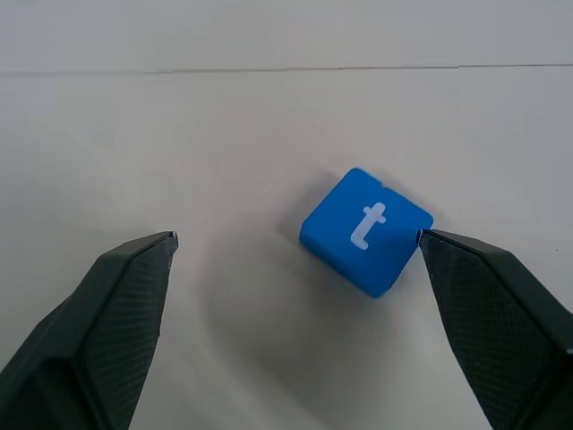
How far is the point at (469,275) from me, looking through this camera in inches? Round it. Tell me briefly.
Answer:
The camera depth at the point at (469,275) is 3 inches.
How far is the point at (452,324) from me, looking through this camera in inches? Round it. Tell me briefly.
Answer:
The camera depth at the point at (452,324) is 3 inches.
How far is the point at (275,309) from me, looking through this camera in inches? Round it. Tell me briefly.
Answer:
The camera depth at the point at (275,309) is 4 inches.
How far is the point at (350,326) from me, looking through this camera in inches? Round it. Tell me briefly.
Answer:
The camera depth at the point at (350,326) is 4 inches.
How far is the point at (286,236) from me, looking through this camera in inches? Round it. Tell me briefly.
Answer:
The camera depth at the point at (286,236) is 5 inches.
How far is the point at (251,359) from me, looking through this camera in inches? Round it. Tell me briefly.
Answer:
The camera depth at the point at (251,359) is 4 inches.
From the point at (286,236), how far is the point at (275,309) in inches? Round it. Use a full sentence.
Answer:
Measured point to point, the point at (286,236) and the point at (275,309) are 1 inch apart.
